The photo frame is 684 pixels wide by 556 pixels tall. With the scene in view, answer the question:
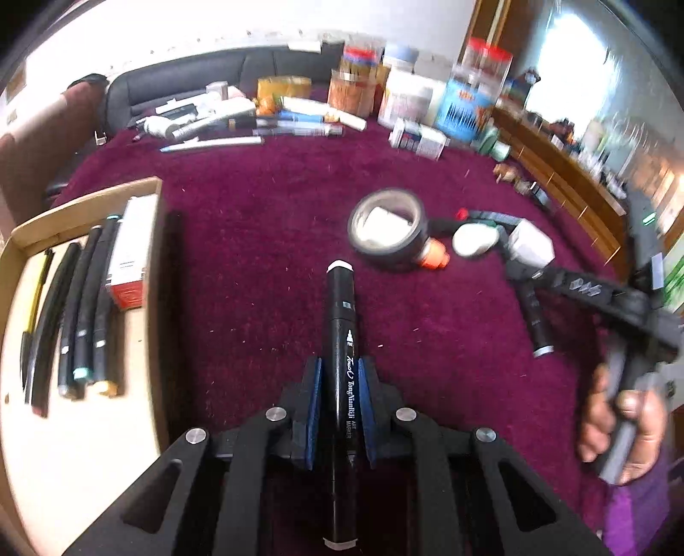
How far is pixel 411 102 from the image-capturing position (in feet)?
1.129

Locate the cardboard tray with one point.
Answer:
(86, 449)

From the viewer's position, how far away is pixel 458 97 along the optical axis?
327mm

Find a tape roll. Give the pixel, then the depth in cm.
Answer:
(387, 229), 18.0 cm

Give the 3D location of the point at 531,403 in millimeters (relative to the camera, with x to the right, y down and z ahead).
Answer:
(146, 82, 146)

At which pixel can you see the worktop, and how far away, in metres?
(274, 223), 0.204 metres

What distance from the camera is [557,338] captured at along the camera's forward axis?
186 millimetres

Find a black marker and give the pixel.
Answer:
(342, 364)

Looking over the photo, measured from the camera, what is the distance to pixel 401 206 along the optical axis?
0.609 ft

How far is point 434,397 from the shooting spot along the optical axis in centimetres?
14.2

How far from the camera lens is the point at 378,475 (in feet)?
0.367

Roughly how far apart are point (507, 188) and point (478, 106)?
159mm

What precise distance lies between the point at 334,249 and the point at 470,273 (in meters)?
0.121

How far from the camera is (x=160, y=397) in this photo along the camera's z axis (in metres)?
0.103

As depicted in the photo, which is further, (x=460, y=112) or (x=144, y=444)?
(x=460, y=112)

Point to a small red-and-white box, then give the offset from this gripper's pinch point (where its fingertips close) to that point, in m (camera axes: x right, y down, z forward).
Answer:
(128, 261), offset (-0.130, -0.055, -0.006)

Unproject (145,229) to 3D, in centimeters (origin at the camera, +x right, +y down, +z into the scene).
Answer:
(-13.2, -4.5, 14.1)

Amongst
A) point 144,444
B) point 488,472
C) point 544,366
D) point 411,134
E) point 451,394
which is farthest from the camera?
point 411,134

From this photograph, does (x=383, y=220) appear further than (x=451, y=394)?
Yes

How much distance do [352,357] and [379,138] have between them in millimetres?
360

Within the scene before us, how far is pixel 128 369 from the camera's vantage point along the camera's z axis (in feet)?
0.369

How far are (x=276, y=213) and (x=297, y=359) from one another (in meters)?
0.128
